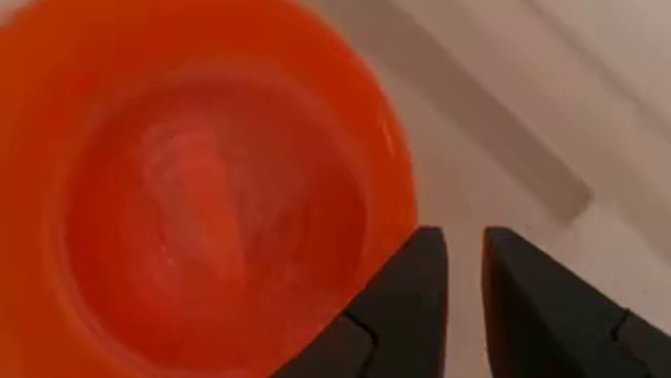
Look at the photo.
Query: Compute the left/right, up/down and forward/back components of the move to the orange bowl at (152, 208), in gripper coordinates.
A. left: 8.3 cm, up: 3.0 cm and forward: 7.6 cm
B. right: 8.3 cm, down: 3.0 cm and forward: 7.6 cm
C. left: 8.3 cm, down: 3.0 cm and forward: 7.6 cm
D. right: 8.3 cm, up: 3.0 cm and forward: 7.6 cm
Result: C.
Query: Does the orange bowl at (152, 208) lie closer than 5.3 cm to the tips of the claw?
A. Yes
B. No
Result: B.
